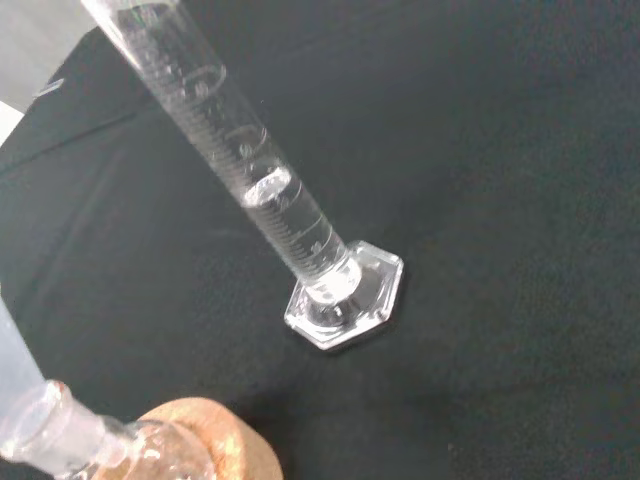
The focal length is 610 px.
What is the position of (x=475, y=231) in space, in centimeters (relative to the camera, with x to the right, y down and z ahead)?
(7.0, -0.4, 28.1)

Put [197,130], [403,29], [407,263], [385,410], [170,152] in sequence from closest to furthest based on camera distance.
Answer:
[197,130] < [385,410] < [407,263] < [403,29] < [170,152]

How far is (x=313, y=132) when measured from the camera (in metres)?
0.41

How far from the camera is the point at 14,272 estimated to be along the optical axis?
47.2 cm

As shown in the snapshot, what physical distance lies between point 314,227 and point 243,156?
0.05 m

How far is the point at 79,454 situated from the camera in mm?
195

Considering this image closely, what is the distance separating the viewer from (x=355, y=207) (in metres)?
0.33

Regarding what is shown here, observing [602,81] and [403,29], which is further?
[403,29]

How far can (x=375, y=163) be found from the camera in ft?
1.16

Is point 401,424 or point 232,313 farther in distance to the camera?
point 232,313

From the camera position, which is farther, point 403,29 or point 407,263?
point 403,29

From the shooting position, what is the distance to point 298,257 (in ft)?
0.84

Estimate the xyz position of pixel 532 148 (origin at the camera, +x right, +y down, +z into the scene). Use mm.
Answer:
(103, -45, 301)

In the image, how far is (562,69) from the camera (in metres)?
0.33

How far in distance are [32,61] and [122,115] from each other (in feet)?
3.19

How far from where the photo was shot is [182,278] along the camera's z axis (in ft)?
1.19

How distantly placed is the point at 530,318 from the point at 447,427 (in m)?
0.05

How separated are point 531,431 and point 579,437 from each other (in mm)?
15

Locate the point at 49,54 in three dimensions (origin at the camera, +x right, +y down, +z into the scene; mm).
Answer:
(-606, -414, 1368)

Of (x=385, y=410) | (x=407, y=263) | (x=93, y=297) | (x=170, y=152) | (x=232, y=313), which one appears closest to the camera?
(x=385, y=410)

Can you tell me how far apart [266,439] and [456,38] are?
28.4 cm

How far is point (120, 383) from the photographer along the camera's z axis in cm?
32.5

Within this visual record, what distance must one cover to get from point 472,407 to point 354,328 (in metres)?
0.07
